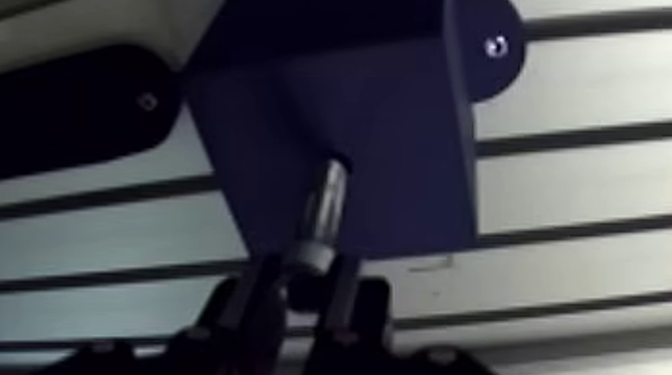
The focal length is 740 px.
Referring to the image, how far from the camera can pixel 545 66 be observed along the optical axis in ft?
0.86

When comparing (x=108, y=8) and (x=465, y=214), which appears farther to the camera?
(x=108, y=8)

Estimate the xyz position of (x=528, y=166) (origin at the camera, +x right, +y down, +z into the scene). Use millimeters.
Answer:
(77, -9, 291)

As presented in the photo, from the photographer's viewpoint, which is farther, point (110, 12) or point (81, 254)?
point (81, 254)

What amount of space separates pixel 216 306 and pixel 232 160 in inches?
2.73

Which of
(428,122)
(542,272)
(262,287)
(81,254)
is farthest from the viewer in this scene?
(81,254)

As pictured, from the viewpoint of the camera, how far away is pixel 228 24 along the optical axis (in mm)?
224

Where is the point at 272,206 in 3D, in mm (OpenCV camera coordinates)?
(-19, 6, 225)

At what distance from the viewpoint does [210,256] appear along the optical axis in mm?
344

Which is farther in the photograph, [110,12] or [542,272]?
[542,272]

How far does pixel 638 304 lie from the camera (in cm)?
33.6

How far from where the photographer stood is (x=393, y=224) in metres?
0.22

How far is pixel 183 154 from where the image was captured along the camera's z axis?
1.012ft

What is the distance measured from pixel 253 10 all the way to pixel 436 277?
163mm

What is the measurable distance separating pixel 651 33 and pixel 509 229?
107mm

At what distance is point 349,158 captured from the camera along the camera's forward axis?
21.1 cm

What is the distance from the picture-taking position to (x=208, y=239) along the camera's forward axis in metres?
0.34

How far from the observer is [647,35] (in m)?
0.25

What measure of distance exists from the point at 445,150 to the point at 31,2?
0.18 m

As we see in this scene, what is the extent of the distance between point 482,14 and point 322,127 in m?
0.08

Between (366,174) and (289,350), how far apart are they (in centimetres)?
18.9

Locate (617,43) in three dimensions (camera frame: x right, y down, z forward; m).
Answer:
(0.101, -0.054, 0.252)

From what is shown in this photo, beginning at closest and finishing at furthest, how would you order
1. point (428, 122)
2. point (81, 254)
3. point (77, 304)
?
point (428, 122) < point (81, 254) < point (77, 304)
